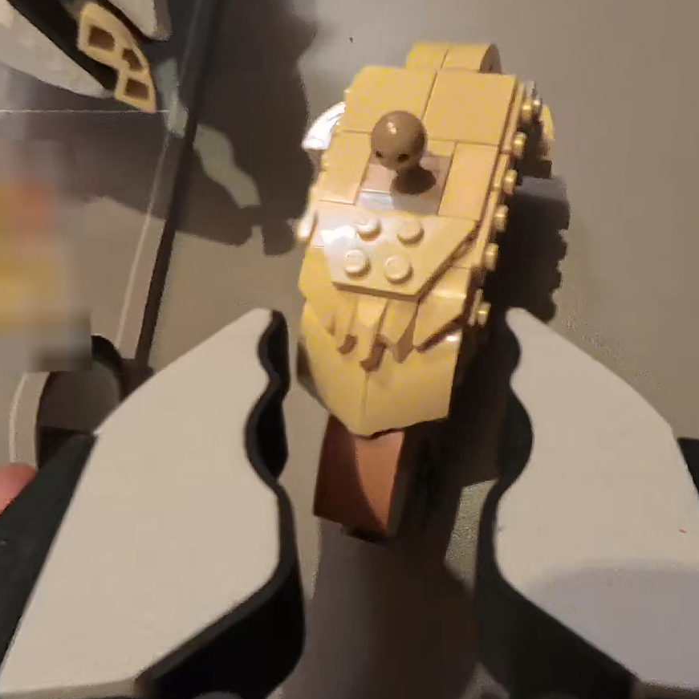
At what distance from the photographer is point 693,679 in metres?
0.059

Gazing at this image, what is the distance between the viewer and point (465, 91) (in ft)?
0.409

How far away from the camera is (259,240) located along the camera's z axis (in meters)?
0.196

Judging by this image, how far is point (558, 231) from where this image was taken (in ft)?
0.551
